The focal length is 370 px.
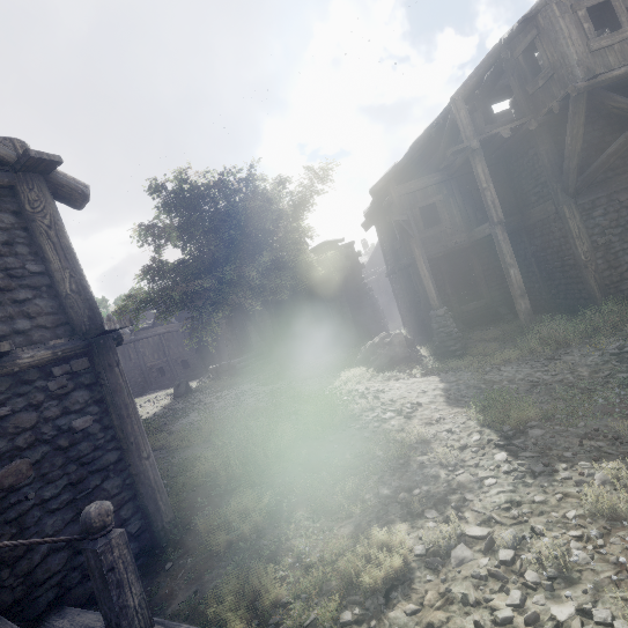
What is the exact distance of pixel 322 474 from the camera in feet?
21.1

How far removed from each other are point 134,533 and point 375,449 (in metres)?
4.17

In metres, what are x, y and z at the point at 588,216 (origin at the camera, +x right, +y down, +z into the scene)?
(8.94, -3.18, 11.73)

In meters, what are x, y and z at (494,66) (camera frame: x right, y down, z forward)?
(6.43, -8.82, 12.64)

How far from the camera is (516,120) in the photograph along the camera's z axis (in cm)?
1221

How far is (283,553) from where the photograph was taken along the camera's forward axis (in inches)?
204

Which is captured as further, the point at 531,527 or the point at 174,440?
the point at 174,440

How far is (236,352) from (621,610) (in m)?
26.3

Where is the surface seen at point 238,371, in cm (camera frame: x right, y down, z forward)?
(-491, 374, 2465)

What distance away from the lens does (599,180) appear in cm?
1170

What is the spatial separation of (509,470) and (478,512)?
38.3 inches

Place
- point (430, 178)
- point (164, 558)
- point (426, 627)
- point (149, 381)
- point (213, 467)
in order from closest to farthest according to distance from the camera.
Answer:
point (426, 627), point (164, 558), point (213, 467), point (430, 178), point (149, 381)

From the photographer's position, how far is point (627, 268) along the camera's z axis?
38.1 feet

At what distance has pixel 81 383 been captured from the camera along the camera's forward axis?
5.90 meters

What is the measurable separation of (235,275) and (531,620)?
15216mm

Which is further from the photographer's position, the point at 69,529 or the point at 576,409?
the point at 576,409

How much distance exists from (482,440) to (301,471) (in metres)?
3.24

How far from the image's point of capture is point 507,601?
336cm

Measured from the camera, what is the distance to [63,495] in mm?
5354

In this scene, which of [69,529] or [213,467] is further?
[213,467]

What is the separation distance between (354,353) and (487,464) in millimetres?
12068

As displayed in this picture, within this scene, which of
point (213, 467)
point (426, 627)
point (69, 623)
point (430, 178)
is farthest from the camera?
point (430, 178)

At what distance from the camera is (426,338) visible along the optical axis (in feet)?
51.0
